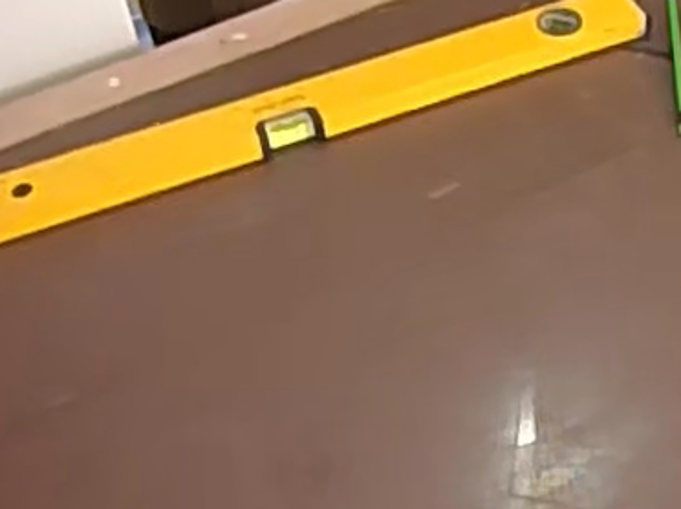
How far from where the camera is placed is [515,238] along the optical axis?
0.864 metres

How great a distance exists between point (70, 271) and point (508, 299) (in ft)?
0.992

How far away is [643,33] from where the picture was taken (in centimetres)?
96.6

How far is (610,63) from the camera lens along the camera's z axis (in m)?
0.955

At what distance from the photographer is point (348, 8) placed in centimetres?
106.2

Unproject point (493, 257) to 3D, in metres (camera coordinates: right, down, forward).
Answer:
(0.107, 0.002, 0.855)

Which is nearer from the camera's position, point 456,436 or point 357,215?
point 456,436

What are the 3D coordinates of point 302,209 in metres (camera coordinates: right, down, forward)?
(-0.026, -0.033, 0.893)

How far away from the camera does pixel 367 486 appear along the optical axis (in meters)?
0.734

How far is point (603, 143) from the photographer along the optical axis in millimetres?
909

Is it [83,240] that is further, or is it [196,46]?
[196,46]

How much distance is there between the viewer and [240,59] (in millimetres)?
1033

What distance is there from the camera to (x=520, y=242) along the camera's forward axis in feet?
2.826

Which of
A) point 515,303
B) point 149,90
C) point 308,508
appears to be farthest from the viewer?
point 149,90

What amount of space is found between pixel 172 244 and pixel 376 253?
0.143m

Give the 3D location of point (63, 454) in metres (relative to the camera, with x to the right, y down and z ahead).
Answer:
(-0.166, 0.120, 0.768)

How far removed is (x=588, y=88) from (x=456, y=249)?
7.37 inches

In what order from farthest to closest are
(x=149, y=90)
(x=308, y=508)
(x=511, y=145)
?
(x=149, y=90) > (x=511, y=145) > (x=308, y=508)

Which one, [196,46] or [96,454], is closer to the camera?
[96,454]

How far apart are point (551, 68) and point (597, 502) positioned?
0.382 m

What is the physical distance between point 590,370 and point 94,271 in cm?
34.6

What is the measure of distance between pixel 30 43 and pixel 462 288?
0.424 meters

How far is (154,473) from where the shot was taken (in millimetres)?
748
